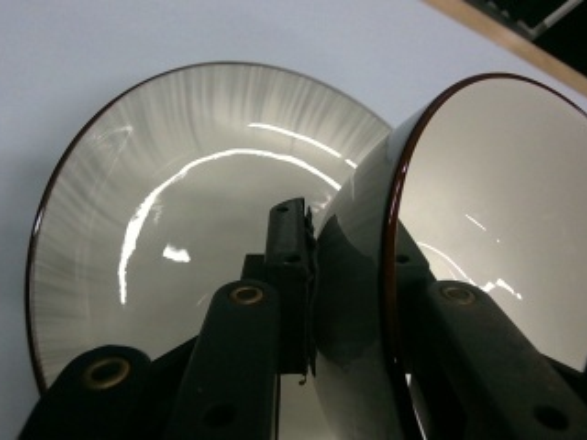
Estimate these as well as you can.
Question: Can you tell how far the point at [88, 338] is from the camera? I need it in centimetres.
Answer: About 11.8 centimeters

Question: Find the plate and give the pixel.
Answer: [169, 193]

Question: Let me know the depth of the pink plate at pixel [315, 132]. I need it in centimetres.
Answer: I can't spot any pink plate.

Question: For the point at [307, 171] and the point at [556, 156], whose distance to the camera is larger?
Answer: The point at [307, 171]

